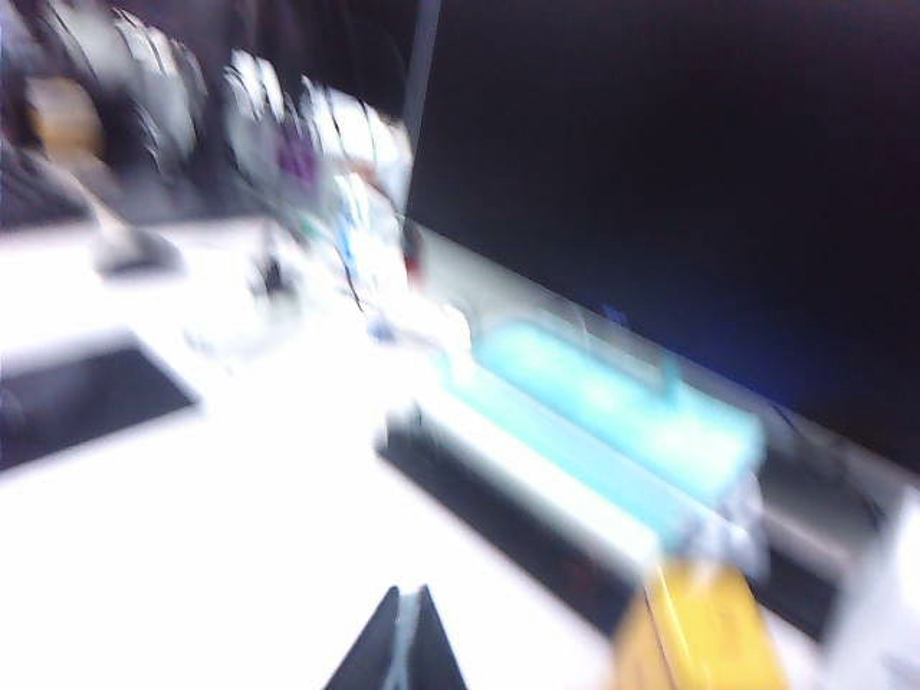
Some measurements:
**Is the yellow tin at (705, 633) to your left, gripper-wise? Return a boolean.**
False

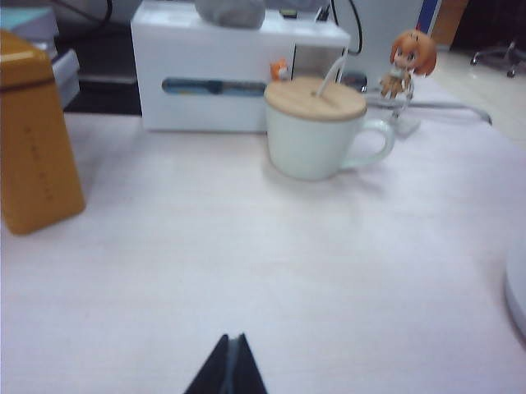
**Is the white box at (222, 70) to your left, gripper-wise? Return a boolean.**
True

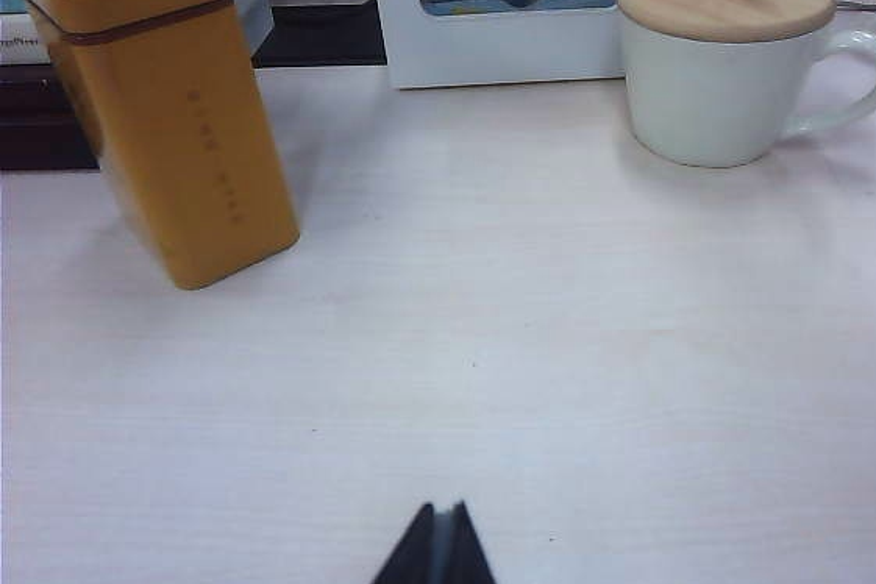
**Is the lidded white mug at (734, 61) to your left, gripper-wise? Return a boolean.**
False

